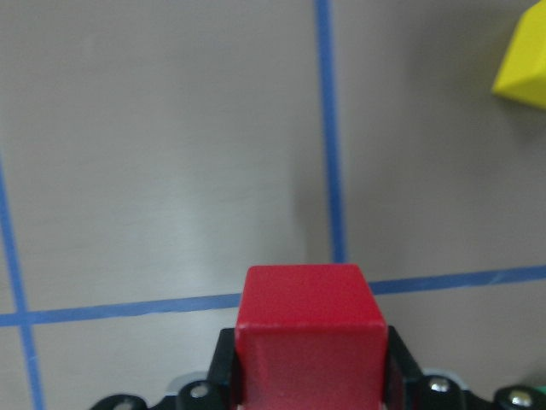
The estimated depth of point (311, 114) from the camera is 10.9 in.
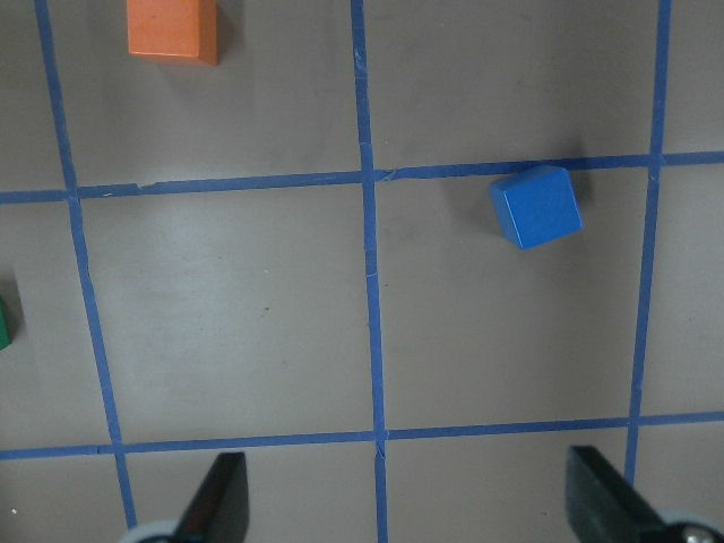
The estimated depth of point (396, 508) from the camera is 20.0 in.
